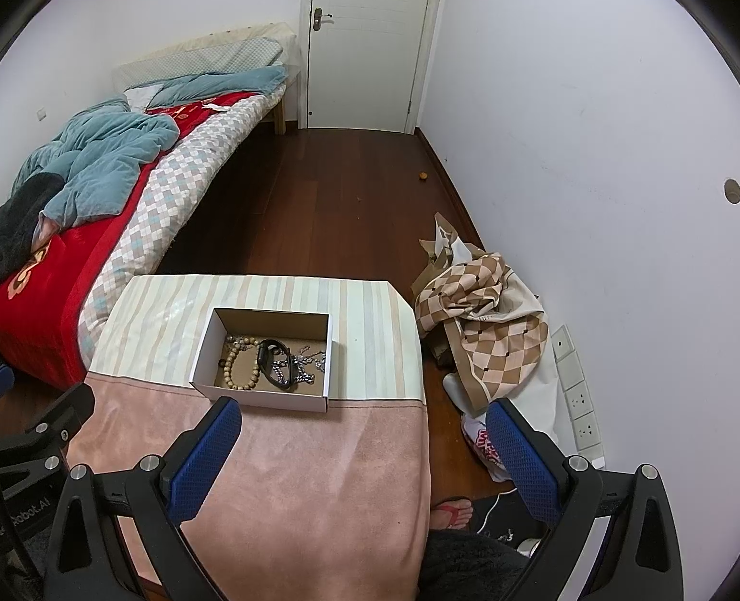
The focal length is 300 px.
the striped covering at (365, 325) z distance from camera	18.5 inches
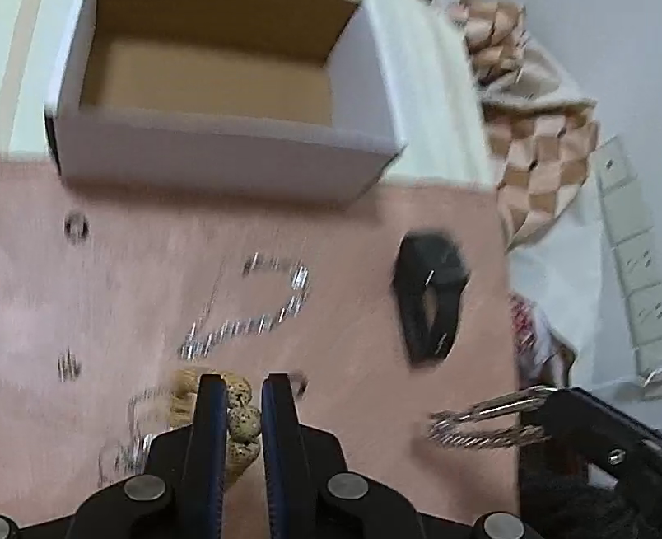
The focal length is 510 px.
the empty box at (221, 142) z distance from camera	9.2 inches
